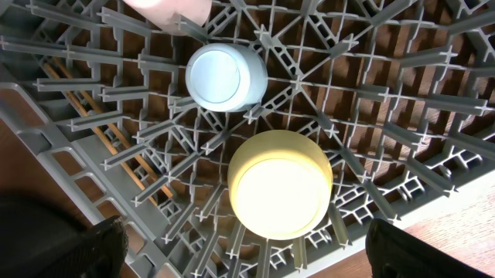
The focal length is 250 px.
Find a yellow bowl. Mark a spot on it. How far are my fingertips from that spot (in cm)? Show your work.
Where the fingertips would meet: at (244, 230), depth ≈ 9.5 cm
Yellow bowl: at (281, 177), depth ≈ 23.9 cm
Ahead = object depth − fingertip depth = 23.9 − 9.5 = 14.4 cm
Right of the fingertips ≈ 3.4 cm
Down from the fingertips ≈ 0.2 cm
Total distance = √(ahead² + right² + down²) = √(14.4² + 3.4² + 0.2²) = 14.8 cm
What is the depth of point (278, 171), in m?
0.24
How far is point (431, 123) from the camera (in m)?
0.29
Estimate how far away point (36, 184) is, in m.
0.41
